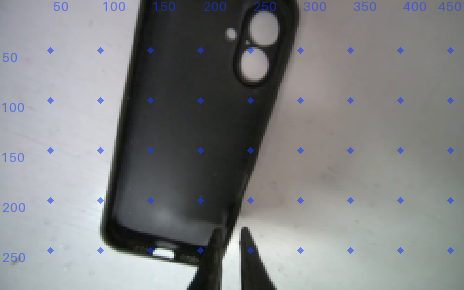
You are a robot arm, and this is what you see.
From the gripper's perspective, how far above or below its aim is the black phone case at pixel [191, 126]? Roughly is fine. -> up 0.05 m
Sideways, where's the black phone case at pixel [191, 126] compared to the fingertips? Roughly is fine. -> left 0.02 m
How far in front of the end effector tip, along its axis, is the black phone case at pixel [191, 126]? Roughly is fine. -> roughly 0.03 m
